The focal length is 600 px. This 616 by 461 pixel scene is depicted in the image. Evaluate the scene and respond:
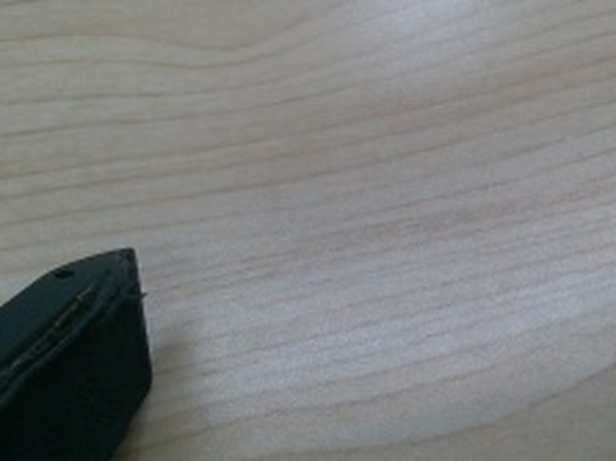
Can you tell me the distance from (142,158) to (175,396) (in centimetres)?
4.8

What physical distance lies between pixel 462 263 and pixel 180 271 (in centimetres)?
5.0

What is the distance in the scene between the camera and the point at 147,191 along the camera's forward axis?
11.7 cm

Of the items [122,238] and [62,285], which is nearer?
[62,285]

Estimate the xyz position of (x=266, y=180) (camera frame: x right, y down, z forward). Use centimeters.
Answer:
(-0.7, -0.9, 11.6)

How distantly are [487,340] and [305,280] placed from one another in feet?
0.108

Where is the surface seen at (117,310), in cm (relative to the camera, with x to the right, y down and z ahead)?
(-2.4, 1.1, 8.0)

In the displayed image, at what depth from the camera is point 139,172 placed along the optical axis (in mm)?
120

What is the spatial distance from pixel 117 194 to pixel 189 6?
0.159ft

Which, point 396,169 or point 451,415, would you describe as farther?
point 396,169

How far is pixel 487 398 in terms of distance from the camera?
92 millimetres

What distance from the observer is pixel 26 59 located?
13.6 cm

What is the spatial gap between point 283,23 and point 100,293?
79 millimetres

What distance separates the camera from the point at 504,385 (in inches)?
3.66

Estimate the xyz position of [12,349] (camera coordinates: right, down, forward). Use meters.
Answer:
(-0.031, 0.013, 0.066)

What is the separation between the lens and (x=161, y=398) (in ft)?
0.323

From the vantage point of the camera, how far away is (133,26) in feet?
0.451

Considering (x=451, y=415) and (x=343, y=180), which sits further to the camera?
(x=343, y=180)

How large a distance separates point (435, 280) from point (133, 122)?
6.8 centimetres

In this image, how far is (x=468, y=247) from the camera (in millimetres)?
105

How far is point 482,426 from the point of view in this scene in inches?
3.56
